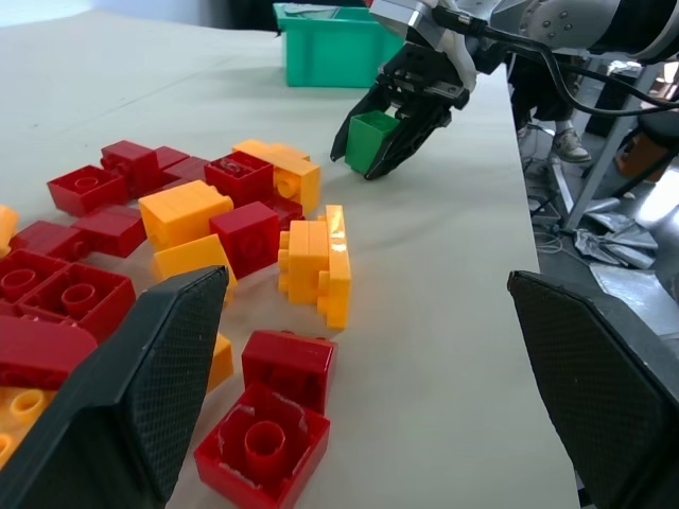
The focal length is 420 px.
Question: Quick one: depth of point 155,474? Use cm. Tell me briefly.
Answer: Looks like 6.4 cm.

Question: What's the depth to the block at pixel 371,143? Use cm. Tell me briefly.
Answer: Depth: 31.4 cm.

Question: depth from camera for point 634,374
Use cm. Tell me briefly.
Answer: 6.2 cm from the camera.

